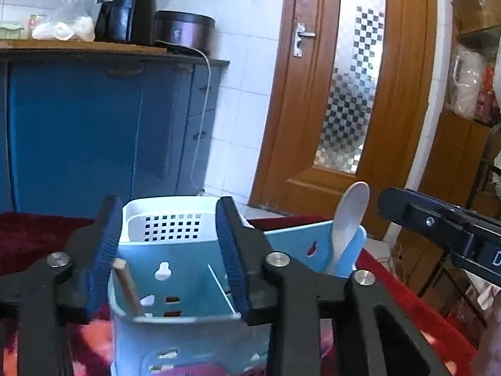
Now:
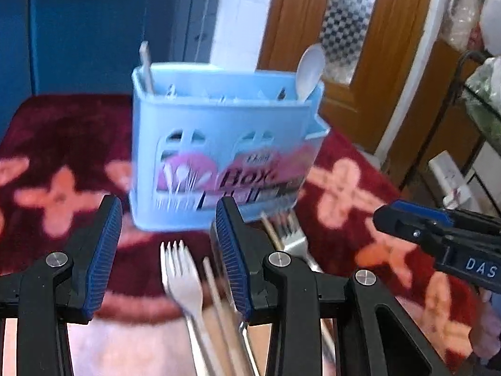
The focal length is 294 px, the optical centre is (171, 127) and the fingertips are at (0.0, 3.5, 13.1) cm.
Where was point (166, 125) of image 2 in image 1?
[156, 343]
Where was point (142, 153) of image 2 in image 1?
[123, 360]
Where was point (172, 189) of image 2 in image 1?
out of view
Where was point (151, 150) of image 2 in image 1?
[135, 362]
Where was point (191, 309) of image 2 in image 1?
out of view
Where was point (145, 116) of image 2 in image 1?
[127, 332]
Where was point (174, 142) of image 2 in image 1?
[167, 356]
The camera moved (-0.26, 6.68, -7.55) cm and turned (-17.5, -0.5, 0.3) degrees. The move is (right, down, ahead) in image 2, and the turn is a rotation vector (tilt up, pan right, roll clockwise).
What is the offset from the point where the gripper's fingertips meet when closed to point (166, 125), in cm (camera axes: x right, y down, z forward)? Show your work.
Match in image 1: (156, 343)
Lens distortion: too large to triangulate
Depth by eye ≈ 21.6 cm
Right of the camera = (x - centre x) · depth / focal length = (166 - 171) · 21.6 / 294 = -0.4 cm
Down from the camera = (y - centre y) · depth / focal length = (125 - 127) · 21.6 / 294 = -0.1 cm
Offset = (right, down, depth) - fingertips = (-0.4, -0.1, 21.6) - (0.0, 3.5, 13.1) = (-0.4, -3.6, 8.5) cm
Would closing now pinch that exact spot? no
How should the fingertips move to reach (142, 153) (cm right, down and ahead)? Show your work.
Match in image 1: (123, 360)
Lens distortion: too large to triangulate
Depth by eye ≈ 23.3 cm
Right of the camera = (x - centre x) · depth / focal length = (142 - 171) · 23.3 / 294 = -2.3 cm
Down from the camera = (y - centre y) · depth / focal length = (153 - 127) · 23.3 / 294 = 2.1 cm
Offset = (right, down, depth) - fingertips = (-2.3, 2.1, 23.3) - (0.0, 3.5, 13.1) = (-2.3, -1.4, 10.2) cm
Would closing now pinch that exact spot? no
